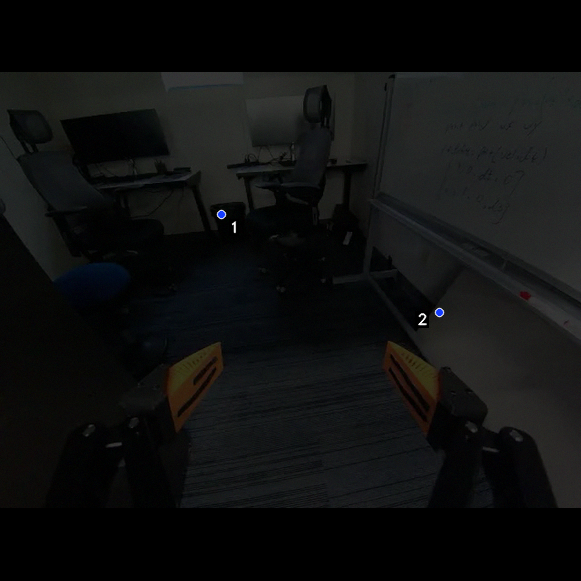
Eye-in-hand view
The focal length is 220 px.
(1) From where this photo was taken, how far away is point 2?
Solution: 1.14 m.
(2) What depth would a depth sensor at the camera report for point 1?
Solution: 2.37 m.
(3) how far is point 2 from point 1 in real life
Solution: 2.24 m.
